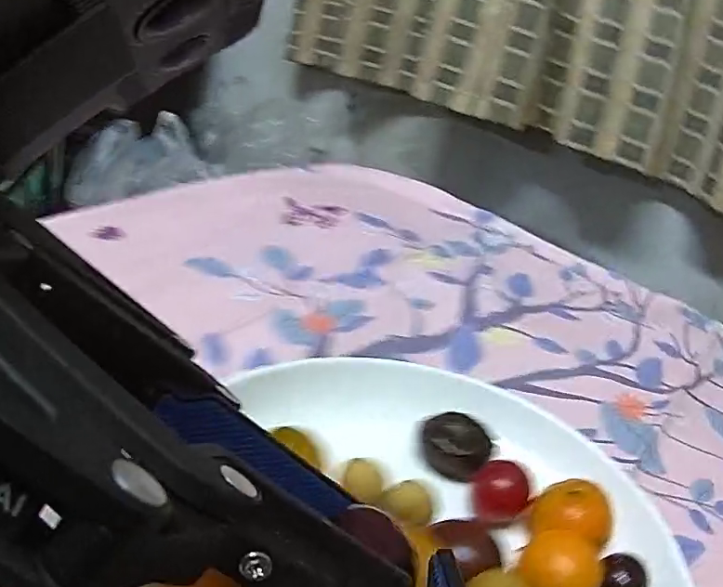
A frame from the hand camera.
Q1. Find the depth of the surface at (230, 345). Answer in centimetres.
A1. About 35.7 cm

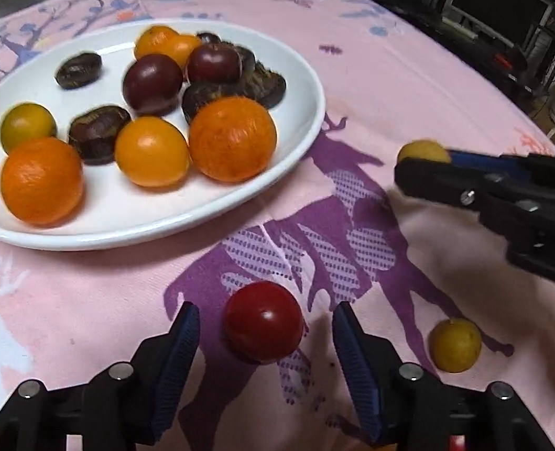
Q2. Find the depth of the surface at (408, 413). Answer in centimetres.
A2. About 6.4 cm

